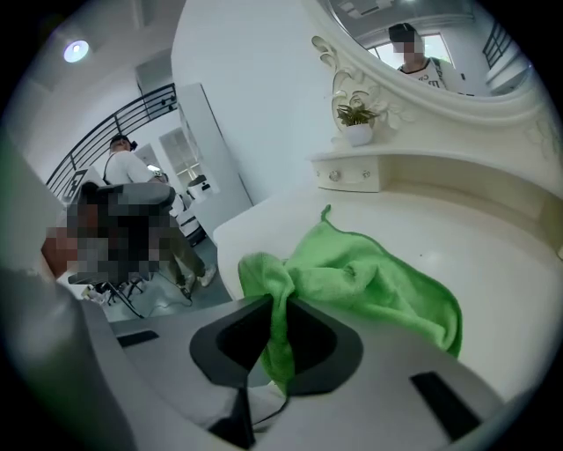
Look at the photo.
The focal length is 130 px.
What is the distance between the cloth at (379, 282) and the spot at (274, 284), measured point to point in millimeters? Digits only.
105
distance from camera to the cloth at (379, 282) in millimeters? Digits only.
111
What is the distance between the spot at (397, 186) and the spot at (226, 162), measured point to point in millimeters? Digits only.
1363
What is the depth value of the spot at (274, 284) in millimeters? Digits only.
110
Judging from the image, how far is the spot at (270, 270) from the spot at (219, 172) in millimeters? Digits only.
1358
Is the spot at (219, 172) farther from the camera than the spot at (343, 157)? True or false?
true
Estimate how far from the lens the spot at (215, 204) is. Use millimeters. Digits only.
1255
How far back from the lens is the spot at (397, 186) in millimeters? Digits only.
229
